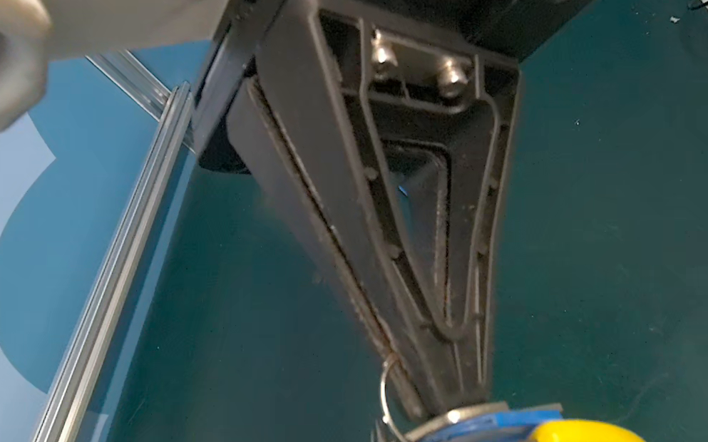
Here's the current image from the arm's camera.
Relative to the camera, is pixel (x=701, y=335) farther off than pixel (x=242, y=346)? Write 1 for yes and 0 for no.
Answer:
0
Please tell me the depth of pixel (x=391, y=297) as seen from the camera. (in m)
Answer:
0.093
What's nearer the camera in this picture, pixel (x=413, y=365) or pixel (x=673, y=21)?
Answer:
pixel (x=413, y=365)
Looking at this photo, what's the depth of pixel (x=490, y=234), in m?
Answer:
0.106
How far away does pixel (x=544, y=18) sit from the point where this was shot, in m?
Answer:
0.112
